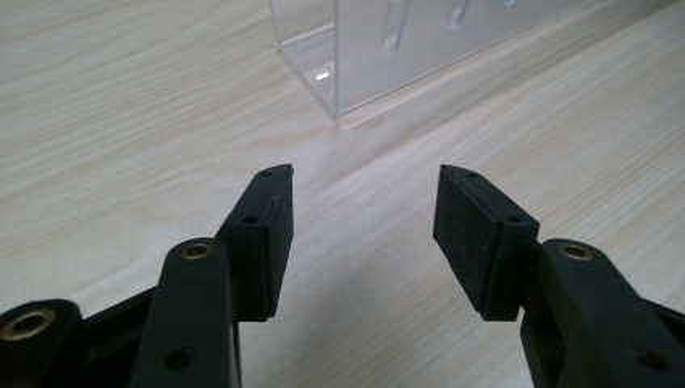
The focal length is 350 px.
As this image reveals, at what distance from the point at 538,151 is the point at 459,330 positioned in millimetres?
98

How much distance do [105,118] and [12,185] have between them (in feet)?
0.160

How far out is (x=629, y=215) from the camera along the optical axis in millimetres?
154

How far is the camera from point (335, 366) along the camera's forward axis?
122mm

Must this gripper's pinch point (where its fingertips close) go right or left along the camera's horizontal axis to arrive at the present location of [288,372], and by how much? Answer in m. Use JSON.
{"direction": "left", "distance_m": 0.029}

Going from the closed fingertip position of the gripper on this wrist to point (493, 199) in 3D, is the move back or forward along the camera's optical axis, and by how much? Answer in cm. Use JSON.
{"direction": "back", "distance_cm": 3.1}

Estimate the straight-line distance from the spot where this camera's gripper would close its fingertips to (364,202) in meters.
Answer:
0.043

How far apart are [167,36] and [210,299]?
8.05 inches

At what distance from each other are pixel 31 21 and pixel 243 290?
0.817 feet

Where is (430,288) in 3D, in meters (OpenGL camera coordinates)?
(0.034, -0.037, -0.136)

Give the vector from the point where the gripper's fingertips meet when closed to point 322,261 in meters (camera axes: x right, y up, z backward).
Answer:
(-0.018, -0.025, -0.029)

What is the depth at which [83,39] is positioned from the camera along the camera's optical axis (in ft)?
0.677

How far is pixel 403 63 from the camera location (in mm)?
172

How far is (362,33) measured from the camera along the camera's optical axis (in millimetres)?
140

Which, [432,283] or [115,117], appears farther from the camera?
[115,117]

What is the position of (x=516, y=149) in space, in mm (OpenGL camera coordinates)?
(85, 22, -171)

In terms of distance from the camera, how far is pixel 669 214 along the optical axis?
154 mm

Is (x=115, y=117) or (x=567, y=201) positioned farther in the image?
(x=115, y=117)

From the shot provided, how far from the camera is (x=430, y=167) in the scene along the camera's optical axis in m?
0.165

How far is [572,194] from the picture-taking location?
0.159 metres

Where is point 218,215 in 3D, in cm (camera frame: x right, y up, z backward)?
(-5.3, -0.9, -15.1)

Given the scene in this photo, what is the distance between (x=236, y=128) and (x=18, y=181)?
0.099 metres

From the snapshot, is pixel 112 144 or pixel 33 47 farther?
pixel 33 47

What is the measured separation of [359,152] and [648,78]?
0.175 metres

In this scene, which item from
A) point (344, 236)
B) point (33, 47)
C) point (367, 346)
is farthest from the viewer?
point (33, 47)

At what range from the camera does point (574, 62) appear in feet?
0.667

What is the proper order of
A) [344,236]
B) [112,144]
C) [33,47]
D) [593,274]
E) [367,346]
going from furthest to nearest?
1. [33,47]
2. [112,144]
3. [344,236]
4. [367,346]
5. [593,274]
